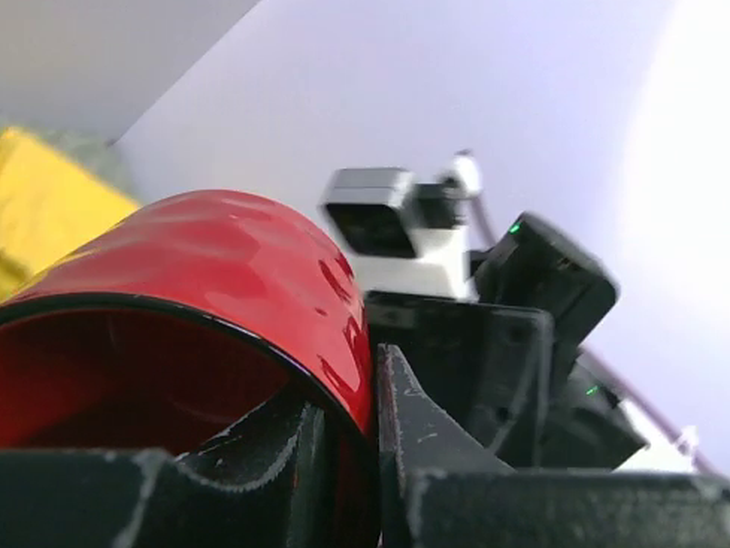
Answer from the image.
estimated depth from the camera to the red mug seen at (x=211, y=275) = 10.0 centimeters
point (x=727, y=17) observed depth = 64.1 centimeters
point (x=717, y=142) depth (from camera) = 65.3 centimeters
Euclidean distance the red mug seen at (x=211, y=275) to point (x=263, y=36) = 78.9 centimeters
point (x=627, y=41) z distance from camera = 67.4 centimeters
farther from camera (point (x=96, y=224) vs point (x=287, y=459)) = Point (x=96, y=224)
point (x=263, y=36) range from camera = 81.0 centimeters
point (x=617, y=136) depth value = 68.5 centimeters
